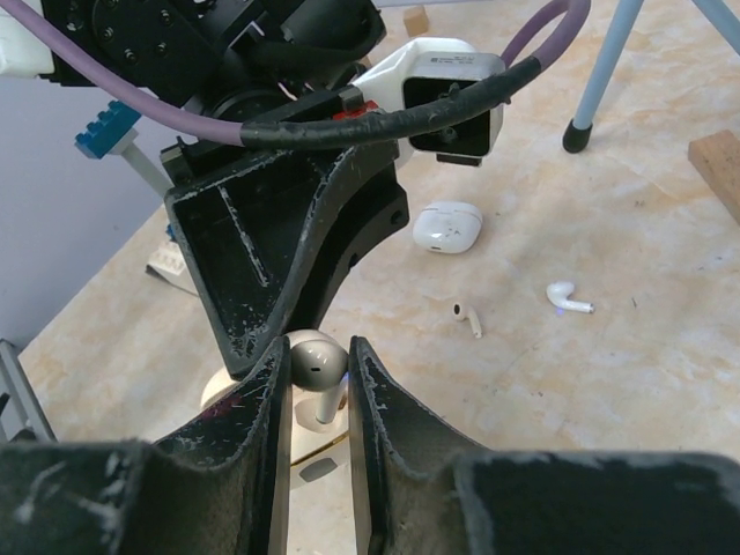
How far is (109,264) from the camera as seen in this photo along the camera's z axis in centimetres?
64.5

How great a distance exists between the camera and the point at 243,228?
189 mm

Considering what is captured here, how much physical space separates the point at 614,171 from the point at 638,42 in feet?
0.544

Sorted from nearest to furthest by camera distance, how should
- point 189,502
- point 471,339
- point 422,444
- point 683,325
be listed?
point 189,502, point 422,444, point 683,325, point 471,339

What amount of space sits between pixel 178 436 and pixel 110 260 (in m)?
0.656

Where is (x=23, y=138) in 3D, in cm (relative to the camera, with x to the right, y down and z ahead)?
(-42.7, -17.2, 58.6)

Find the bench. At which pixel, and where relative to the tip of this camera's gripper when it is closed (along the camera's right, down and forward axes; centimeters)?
(656, 357), offset (18.2, 2.6, 15.5)

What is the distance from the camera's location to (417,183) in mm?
483

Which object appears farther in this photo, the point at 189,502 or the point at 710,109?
the point at 710,109

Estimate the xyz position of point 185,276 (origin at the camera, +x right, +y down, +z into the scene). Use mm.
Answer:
(-183, -1, 486)

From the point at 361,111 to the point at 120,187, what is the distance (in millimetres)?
593

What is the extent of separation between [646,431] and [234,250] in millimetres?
243

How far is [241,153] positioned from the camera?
0.670 feet

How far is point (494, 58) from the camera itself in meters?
0.221

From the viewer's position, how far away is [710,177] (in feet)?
1.151

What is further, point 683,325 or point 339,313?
point 339,313

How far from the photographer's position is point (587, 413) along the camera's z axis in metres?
0.299

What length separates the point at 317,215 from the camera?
0.624 ft
